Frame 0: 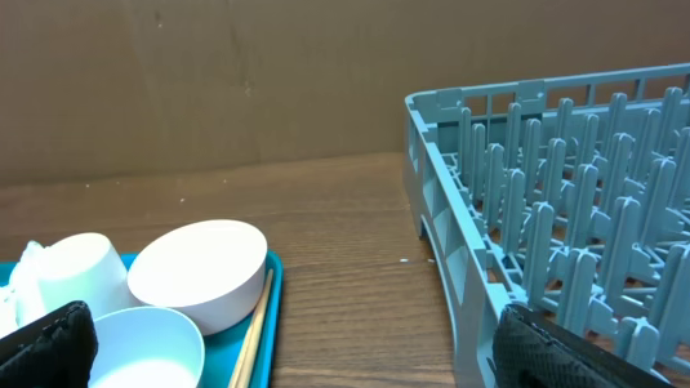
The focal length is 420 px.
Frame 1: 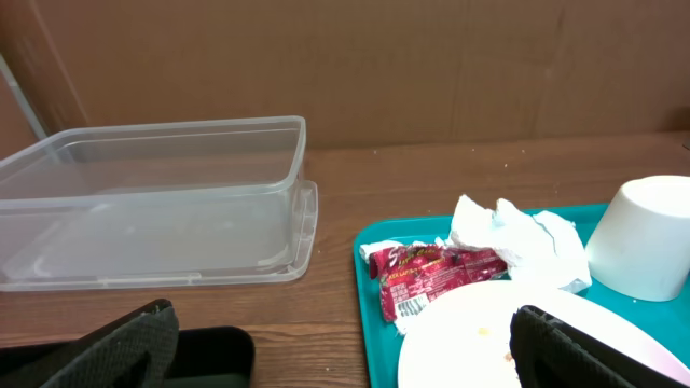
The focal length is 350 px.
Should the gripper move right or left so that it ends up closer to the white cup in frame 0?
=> left
